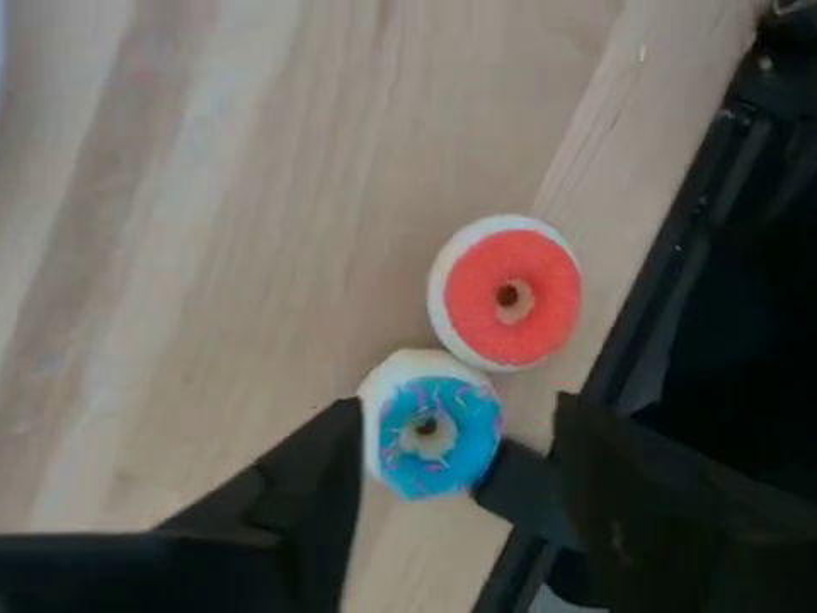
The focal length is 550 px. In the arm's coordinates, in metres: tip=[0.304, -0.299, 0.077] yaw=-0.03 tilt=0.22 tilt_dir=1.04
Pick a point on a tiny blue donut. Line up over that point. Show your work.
Tiny blue donut: at (429, 402)
Where the gripper would land: (408, 332)
Error right in the image ≈ 0.005 m
Error up in the image ≈ -0.019 m
Image right, in the arm's axes = (cos(yaw), sin(yaw)) = (cos(-0.03), sin(-0.03)) = (1.000, -0.030)
Image up, in the arm's axes = (-sin(yaw), cos(yaw)) = (0.030, 1.000)
Move = error right × image right + error up × image up = 0.005 × (1.000, -0.030) + (-0.019) × (0.030, 1.000) = (0.004, -0.019) m
New position = tip + move = (0.304, -0.299) + (0.004, -0.019) = (0.308, -0.318) m
Distance to move = √(0.004² + (-0.019)²) = 0.019 m
Already lined up (within 0.02 m)? 0.019 < 0.02, so yes
